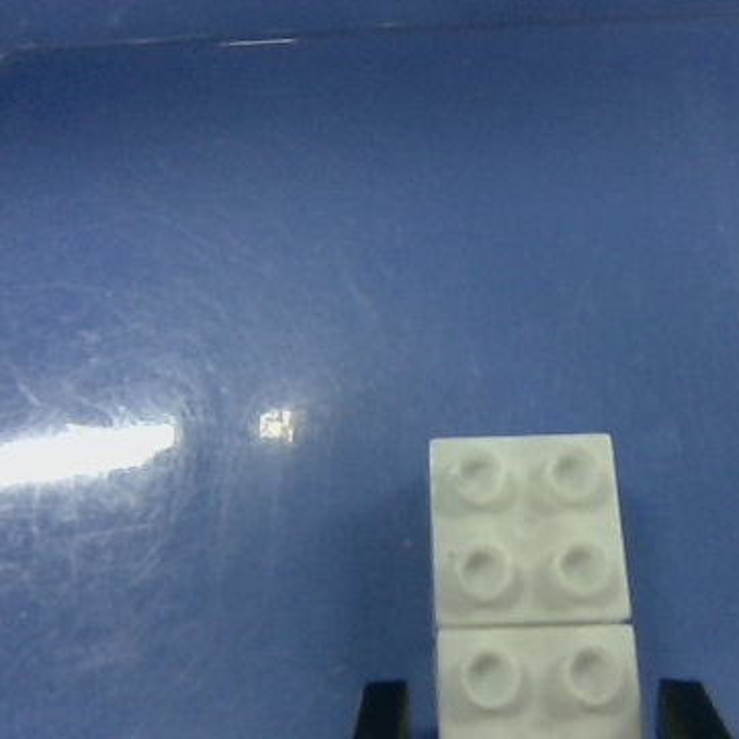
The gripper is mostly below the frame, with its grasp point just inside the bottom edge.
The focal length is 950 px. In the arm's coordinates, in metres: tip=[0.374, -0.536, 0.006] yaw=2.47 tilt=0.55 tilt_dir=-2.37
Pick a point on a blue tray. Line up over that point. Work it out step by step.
Blue tray: at (172, 271)
Spot straight below the gripper: (532, 737)
Error right in the picture ≈ -0.069 m
Error up in the picture ≈ 0.092 m
Picture right, in the arm's axes = (cos(yaw), sin(yaw)) = (cos(2.47), sin(2.47)) = (-0.783, 0.622)
Picture up, in the arm's axes = (-sin(yaw), cos(yaw)) = (-0.622, -0.783)
Move = error right × picture right + error up × picture up = -0.069 × (-0.783, 0.622) + 0.092 × (-0.622, -0.783) = (-0.003, -0.115) m
Target = tip + move = (0.374, -0.536) + (-0.003, -0.115) = (0.371, -0.651) m
Distance to move = √((-0.003)² + (-0.115)²) = 0.115 m
Already lined up (within 0.02 m)? 0.115 ≥ 0.02, so no
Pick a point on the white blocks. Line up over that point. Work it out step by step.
White blocks: at (531, 580)
Spot straight below the gripper: (532, 737)
Error right in the picture ≈ -0.001 m
Error up in the picture ≈ 0.022 m
Picture right, in the arm's axes = (cos(yaw), sin(yaw)) = (cos(2.47), sin(2.47)) = (-0.783, 0.622)
Picture up, in the arm's axes = (-sin(yaw), cos(yaw)) = (-0.622, -0.783)
Move = error right × picture right + error up × picture up = -0.001 × (-0.783, 0.622) + 0.022 × (-0.622, -0.783) = (-0.013, -0.018) m
Target = tip + move = (0.374, -0.536) + (-0.013, -0.018) = (0.361, -0.554) m
Distance to move = √((-0.013)² + (-0.018)²) = 0.022 m
Already lined up (within 0.02 m)? 0.022 ≥ 0.02, so no
